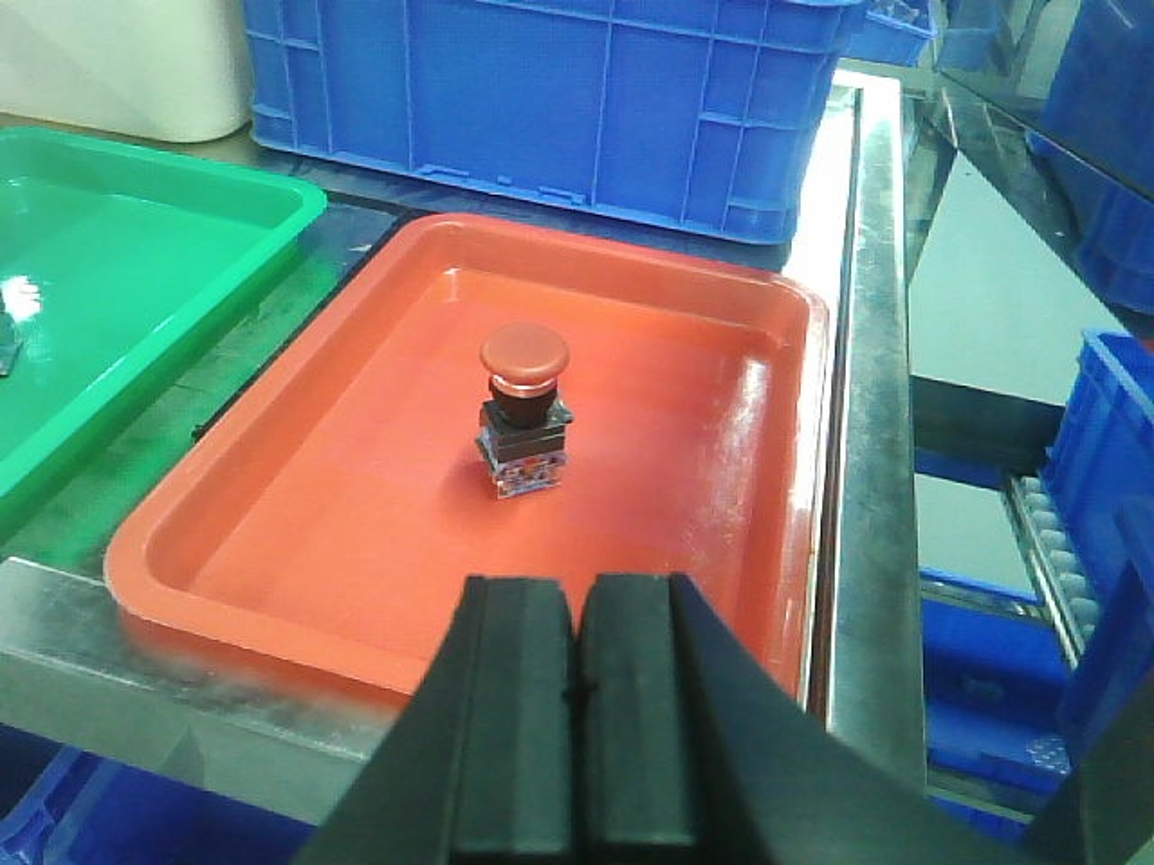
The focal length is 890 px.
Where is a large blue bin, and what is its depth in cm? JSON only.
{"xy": [659, 112], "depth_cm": 57.7}
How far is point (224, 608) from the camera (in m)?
0.321
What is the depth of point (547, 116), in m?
0.600
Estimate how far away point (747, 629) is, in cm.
34.8
